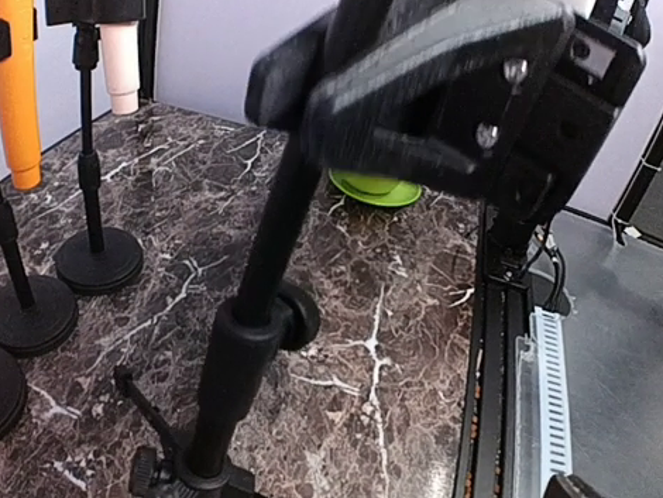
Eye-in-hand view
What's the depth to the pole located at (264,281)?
4.8 in.
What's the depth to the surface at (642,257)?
30.8 in.
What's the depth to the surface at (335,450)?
16.2 in.
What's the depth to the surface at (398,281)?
24.0 in.
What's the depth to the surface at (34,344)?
16.2 in.
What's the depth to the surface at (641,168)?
29.9 in.
